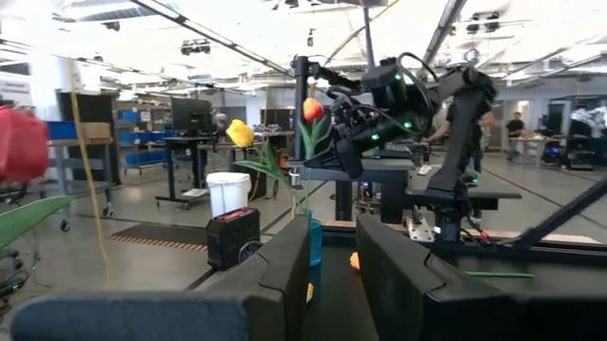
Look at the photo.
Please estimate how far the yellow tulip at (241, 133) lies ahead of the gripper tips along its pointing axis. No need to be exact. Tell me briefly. Roughly 40 cm ahead of the tips.
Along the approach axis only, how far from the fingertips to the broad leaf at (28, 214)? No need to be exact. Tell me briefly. Close to 7 cm.
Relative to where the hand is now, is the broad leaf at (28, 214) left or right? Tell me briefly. left
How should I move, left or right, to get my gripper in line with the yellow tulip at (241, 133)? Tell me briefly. For the yellow tulip at (241, 133), it's left.
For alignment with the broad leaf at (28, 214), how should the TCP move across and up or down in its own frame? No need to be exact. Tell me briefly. Move 18 cm to the left and 3 cm down.
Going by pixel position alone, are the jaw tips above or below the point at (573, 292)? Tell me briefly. In the shot, the jaw tips are above the point at (573, 292).
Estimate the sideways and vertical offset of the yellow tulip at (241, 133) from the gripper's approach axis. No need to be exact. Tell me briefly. Move 12 cm to the left and 5 cm down.
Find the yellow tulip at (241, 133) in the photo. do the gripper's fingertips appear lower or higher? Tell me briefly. In the photo, the gripper's fingertips appear lower than the yellow tulip at (241, 133).
